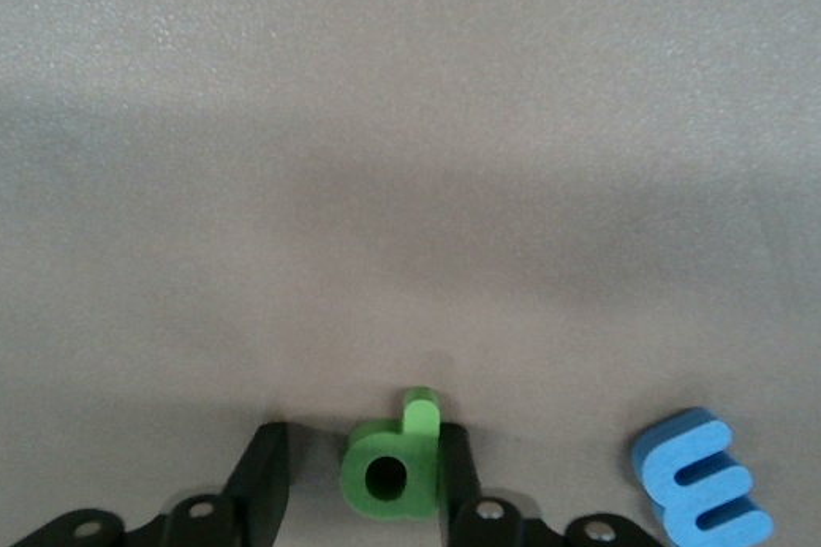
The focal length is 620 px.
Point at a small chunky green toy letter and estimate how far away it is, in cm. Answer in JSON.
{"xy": [388, 467], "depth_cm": 15.5}
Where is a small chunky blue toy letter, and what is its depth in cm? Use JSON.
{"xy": [698, 486], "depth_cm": 14.6}
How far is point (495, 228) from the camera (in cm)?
14.3
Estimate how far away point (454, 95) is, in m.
0.137
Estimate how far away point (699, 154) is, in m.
0.139
